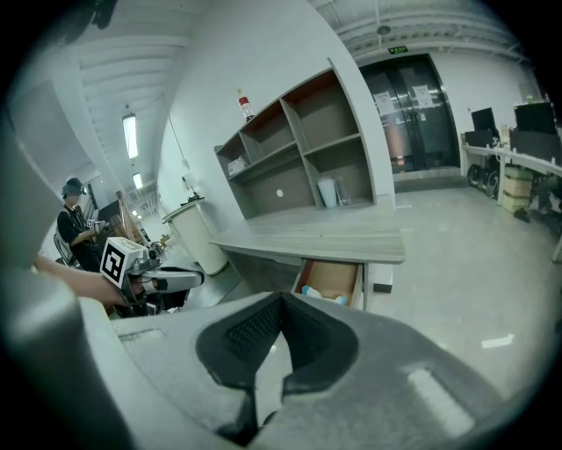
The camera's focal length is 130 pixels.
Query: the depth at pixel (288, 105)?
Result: Estimated at 47.7 cm.
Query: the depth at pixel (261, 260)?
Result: Estimated at 107.1 cm.
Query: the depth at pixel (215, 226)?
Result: Estimated at 171.2 cm.
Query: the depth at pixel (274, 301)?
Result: Estimated at 9.5 cm.
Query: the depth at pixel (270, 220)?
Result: Estimated at 78.6 cm.
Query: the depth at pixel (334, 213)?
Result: Estimated at 54.4 cm.
